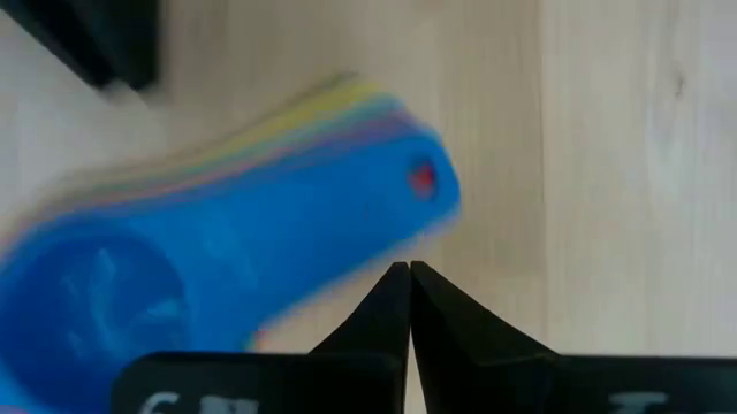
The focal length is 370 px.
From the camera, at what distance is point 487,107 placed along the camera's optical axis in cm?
16.7

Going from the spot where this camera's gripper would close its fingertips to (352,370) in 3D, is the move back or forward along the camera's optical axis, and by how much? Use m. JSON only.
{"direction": "back", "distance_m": 0.074}

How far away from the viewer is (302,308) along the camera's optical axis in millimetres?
163

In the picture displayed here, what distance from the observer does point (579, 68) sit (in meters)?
0.168

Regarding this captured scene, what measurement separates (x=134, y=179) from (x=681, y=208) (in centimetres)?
24.7

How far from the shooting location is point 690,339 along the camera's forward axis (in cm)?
16.8

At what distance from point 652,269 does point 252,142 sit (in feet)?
0.621

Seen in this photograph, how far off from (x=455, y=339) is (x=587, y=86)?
0.156 meters

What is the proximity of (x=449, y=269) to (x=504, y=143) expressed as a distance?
62 millimetres

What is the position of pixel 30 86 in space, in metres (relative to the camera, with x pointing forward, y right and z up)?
(0.162, -0.150, 0.055)

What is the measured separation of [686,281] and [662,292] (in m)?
0.013

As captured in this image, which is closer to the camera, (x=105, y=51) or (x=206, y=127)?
(x=105, y=51)

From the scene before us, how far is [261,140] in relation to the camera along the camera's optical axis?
0.539 feet

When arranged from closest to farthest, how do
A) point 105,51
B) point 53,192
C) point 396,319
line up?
point 396,319, point 105,51, point 53,192

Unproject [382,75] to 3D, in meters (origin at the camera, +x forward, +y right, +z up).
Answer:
(0.166, 0.005, 0.061)

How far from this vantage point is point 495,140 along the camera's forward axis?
167mm

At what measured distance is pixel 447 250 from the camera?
166mm

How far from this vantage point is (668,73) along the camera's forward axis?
0.170m

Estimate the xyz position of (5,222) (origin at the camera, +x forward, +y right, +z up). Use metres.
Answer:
(0.161, -0.160, -0.005)

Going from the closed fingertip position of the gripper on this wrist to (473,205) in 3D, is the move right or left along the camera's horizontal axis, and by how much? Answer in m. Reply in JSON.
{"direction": "right", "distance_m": 0.035}

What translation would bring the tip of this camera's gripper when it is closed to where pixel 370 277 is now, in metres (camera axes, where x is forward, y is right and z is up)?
(0.055, -0.011, -0.010)

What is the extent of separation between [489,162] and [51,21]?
0.169 metres

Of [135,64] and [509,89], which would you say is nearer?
[135,64]

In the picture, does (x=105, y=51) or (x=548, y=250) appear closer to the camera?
(x=105, y=51)

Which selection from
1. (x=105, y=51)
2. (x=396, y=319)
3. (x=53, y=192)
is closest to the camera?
(x=396, y=319)

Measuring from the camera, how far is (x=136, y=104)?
0.536 feet

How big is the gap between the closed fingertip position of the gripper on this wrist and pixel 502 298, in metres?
0.077
